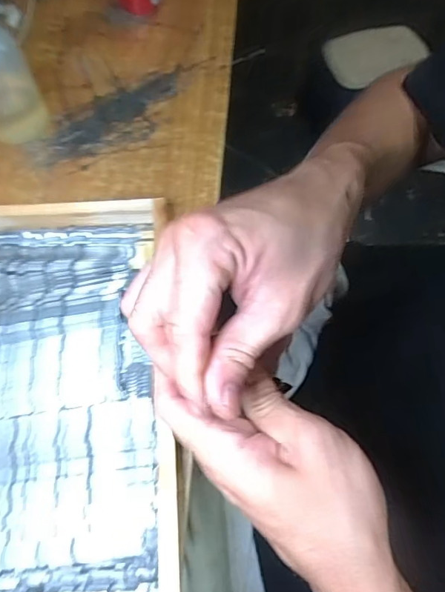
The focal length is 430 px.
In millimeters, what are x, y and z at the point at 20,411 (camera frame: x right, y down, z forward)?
(-158, 90, 307)

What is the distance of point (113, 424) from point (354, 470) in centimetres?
17.7

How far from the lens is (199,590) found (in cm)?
47.5

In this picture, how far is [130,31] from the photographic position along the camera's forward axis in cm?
51.2

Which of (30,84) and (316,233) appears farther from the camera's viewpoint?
(30,84)

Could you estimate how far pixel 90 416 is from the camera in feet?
1.024

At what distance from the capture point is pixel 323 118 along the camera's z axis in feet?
4.837

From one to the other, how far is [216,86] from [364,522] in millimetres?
441

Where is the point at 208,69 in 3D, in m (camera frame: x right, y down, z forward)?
(-0.022, -0.256, 0.494)

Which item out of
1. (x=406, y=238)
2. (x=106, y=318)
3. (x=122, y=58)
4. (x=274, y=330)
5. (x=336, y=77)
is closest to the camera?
(x=274, y=330)

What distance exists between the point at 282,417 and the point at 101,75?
17.24 inches

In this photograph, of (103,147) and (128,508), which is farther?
(103,147)

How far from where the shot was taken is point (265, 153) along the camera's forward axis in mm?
1452

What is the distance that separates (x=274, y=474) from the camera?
208 mm

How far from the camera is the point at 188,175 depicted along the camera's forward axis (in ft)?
1.418

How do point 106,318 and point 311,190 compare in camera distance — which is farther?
point 106,318

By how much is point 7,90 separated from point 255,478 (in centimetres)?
43.3

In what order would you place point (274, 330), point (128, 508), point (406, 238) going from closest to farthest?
point (274, 330)
point (128, 508)
point (406, 238)

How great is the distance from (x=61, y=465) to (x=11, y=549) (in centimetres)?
6.2

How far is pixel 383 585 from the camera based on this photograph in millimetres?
201

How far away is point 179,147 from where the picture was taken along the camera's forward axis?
0.446 metres

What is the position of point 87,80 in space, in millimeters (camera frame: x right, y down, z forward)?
(-158, -247, 476)

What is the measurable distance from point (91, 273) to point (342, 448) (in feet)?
0.810
